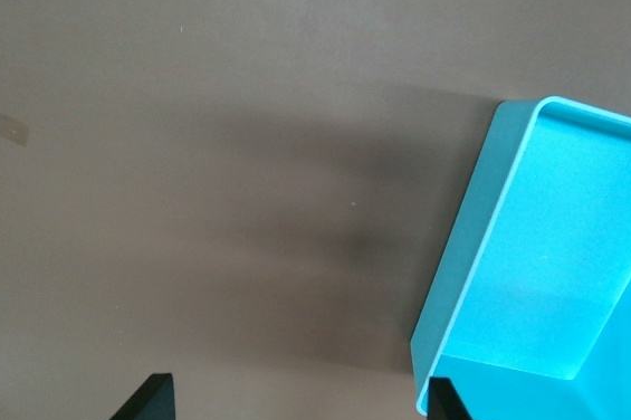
Along the tool axis, the cyan plastic bin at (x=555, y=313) sits beyond the tool tip by 33.5 centimeters.
Lining my fingers up with the cyan plastic bin takes a sideways move of 27.7 centimeters right.
